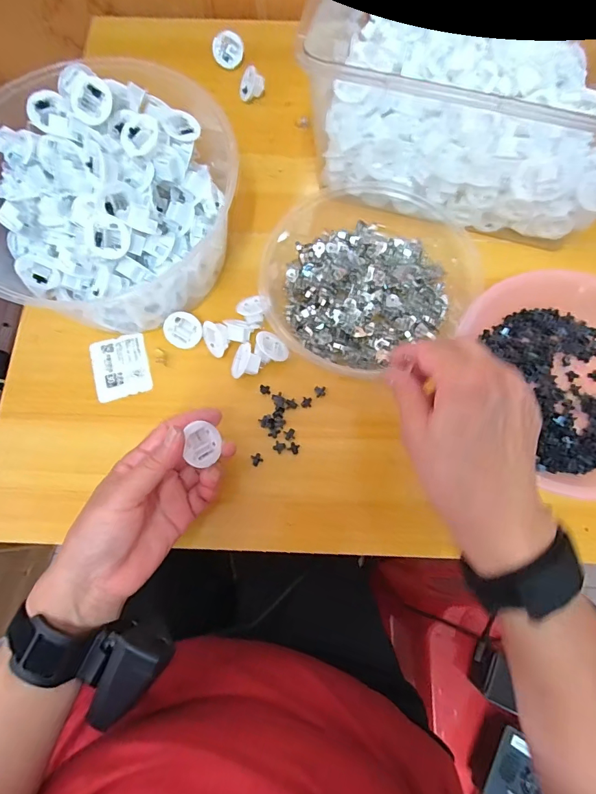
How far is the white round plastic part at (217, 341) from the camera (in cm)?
37.5
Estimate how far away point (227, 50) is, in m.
0.471
